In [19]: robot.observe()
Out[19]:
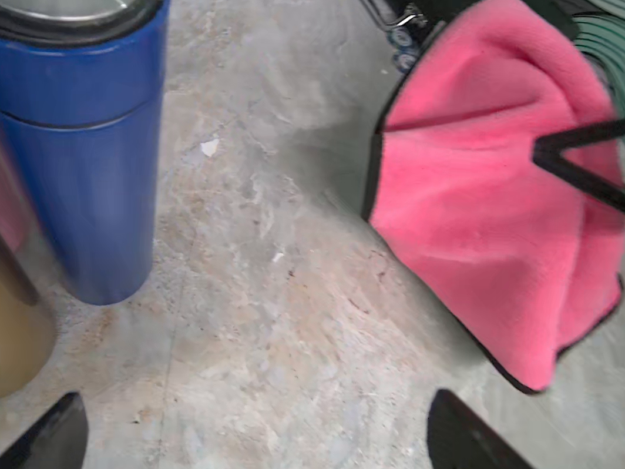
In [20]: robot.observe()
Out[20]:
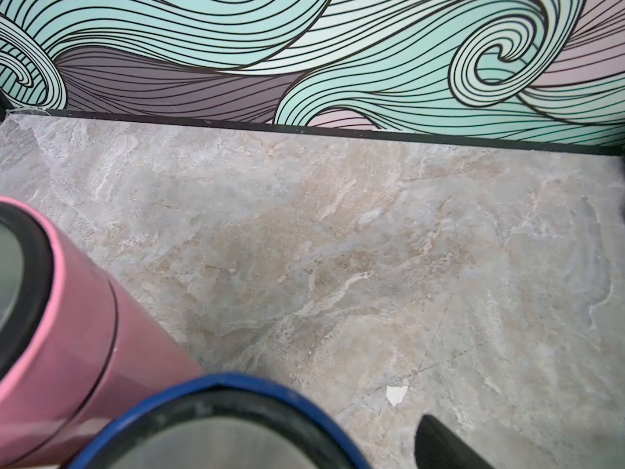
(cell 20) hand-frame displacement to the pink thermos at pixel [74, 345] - left: 5.0 centimeters / up: 3.6 centimeters / back: 0.5 centimeters
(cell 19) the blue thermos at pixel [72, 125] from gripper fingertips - 9.1 centimeters
